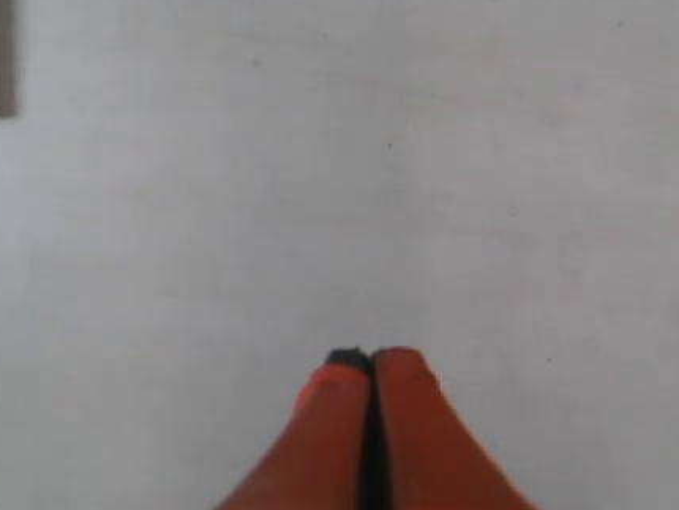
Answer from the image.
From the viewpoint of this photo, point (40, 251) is 25.2 cm away.
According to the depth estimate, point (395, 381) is 10.5 cm from the camera.
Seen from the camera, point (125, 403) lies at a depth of 25.6 cm.
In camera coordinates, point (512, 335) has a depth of 22.9 cm.
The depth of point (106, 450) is 26.0 cm.
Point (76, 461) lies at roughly 26.3 cm from the camera.
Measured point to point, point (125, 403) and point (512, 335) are 12.4 cm apart.
